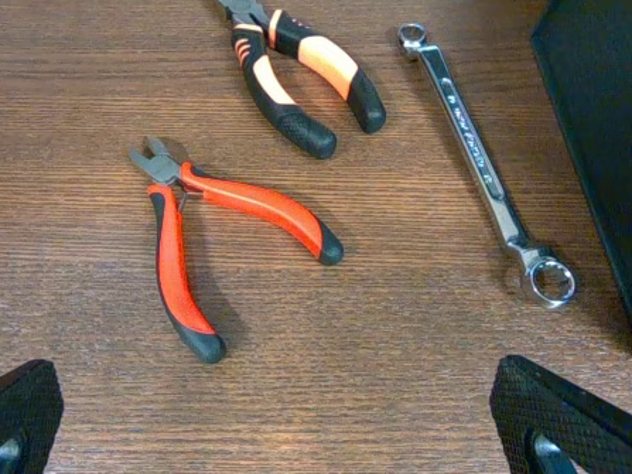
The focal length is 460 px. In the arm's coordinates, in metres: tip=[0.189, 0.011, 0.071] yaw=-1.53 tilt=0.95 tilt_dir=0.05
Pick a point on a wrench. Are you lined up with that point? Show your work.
Wrench: at (547, 276)
Going straight down, the gripper lands at: (280, 419)
Gap right in the picture ≈ 0.113 m
Gap up in the picture ≈ 0.055 m
Picture right, in the arm's axes = (cos(yaw), sin(yaw)) = (cos(-1.53), sin(-1.53)) = (0.041, -0.999)
Picture up, in the arm's axes = (-sin(yaw), cos(yaw)) = (0.999, 0.041)
Move = gap right × picture right + gap up × picture up = 0.113 × (0.041, -0.999) + 0.055 × (0.999, 0.041) = (0.060, -0.111) m
New position = tip + move = (0.189, 0.011) + (0.060, -0.111) = (0.249, -0.100) m
Distance to move = √(0.060² + (-0.111)²) = 0.126 m
Lined up (within 0.02 m)? 0.126 ≥ 0.02, so no
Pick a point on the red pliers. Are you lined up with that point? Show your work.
Red pliers: at (248, 198)
Going straight down, the gripper lands at: (280, 419)
Gap right in the picture ≈ -0.014 m
Gap up in the picture ≈ 0.088 m
Picture right, in the arm's axes = (cos(yaw), sin(yaw)) = (cos(-1.53), sin(-1.53)) = (0.041, -0.999)
Picture up, in the arm's axes = (-sin(yaw), cos(yaw)) = (0.999, 0.041)
Move = gap right × picture right + gap up × picture up = -0.014 × (0.041, -0.999) + 0.088 × (0.999, 0.041) = (0.087, 0.018) m
New position = tip + move = (0.189, 0.011) + (0.087, 0.018) = (0.276, 0.029) m
Distance to move = √(0.087² + 0.018²) = 0.089 m
Lined up (within 0.02 m)? 0.089 ≥ 0.02, so no
